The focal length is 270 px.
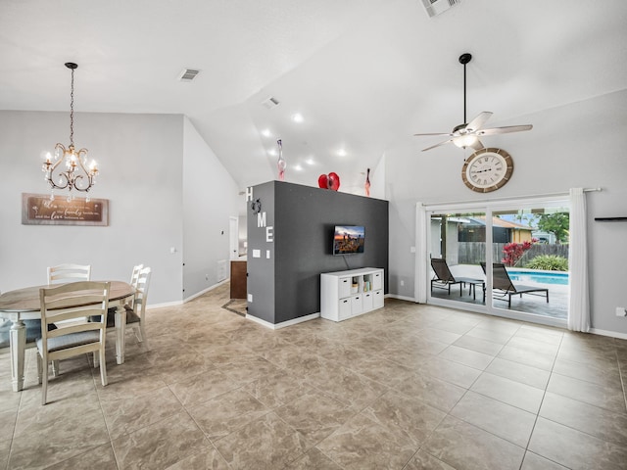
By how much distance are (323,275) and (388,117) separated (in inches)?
130

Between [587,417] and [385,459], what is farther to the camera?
[587,417]

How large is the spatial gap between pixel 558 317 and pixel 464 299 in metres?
1.43

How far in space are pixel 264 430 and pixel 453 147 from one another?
551 centimetres

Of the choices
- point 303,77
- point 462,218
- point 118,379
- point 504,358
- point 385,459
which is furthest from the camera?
point 462,218

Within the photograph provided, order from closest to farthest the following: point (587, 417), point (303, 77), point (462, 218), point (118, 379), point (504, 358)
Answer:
point (587, 417)
point (118, 379)
point (504, 358)
point (303, 77)
point (462, 218)

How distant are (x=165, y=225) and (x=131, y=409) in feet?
12.5

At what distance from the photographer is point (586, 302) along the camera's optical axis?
13.1 ft

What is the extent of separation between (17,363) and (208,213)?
15.8 feet

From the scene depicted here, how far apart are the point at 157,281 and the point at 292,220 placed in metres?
3.00

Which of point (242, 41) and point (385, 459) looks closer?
point (385, 459)

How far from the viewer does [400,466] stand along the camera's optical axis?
5.45 ft

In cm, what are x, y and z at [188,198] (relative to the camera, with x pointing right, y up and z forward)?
(-266, 78, 580)

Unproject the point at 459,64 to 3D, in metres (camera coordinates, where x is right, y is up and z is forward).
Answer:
(2.06, 2.41, 3.83)

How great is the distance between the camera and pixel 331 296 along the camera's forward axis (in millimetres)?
4645

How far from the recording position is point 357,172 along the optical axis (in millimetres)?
7441

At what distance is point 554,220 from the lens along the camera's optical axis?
4480 millimetres

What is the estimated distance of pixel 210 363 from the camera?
9.95 feet

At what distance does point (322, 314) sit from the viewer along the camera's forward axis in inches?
188

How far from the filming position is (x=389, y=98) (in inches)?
189

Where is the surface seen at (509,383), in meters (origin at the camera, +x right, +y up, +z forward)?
(1.91, -1.44, 2.64)

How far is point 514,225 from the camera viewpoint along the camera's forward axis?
15.8 ft

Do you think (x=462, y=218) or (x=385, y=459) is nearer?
(x=385, y=459)
